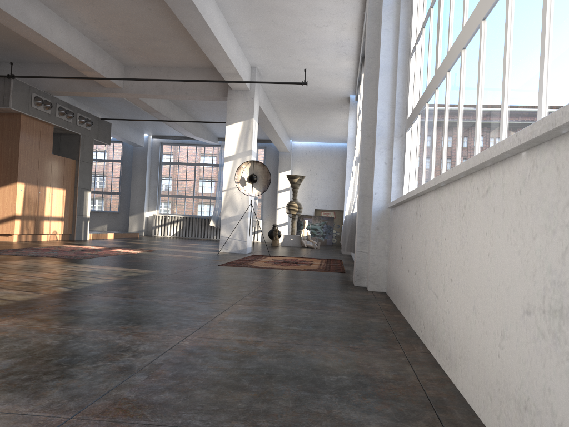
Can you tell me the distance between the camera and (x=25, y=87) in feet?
33.9

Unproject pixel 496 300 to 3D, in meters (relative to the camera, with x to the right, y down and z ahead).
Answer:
(0.58, 0.23, 1.49)

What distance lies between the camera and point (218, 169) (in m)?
19.5

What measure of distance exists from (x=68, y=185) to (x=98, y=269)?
7.76m

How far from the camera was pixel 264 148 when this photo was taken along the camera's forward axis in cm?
1941

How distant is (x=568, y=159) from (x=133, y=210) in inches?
779

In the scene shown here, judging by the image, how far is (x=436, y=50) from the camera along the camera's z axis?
3.32m

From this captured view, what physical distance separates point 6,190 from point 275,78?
20.5 feet

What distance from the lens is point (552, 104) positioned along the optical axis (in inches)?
56.5

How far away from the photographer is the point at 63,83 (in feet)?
35.9

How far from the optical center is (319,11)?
25.1ft

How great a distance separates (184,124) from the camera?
1514 centimetres

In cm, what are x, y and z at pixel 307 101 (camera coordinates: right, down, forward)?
(5, -326, 1307)

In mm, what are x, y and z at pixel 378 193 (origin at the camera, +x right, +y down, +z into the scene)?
(724, -304, 4903)

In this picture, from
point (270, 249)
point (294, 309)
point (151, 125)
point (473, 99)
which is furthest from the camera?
point (151, 125)

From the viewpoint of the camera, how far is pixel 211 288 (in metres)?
4.49

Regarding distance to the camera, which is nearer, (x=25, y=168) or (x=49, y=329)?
(x=49, y=329)

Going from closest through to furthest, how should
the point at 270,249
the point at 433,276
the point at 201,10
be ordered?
the point at 433,276 → the point at 201,10 → the point at 270,249

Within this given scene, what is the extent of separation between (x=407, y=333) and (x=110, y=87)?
998 cm

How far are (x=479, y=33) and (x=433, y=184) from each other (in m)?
0.72

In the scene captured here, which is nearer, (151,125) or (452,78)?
(452,78)

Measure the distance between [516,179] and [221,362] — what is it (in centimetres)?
139

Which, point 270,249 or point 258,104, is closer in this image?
point 258,104
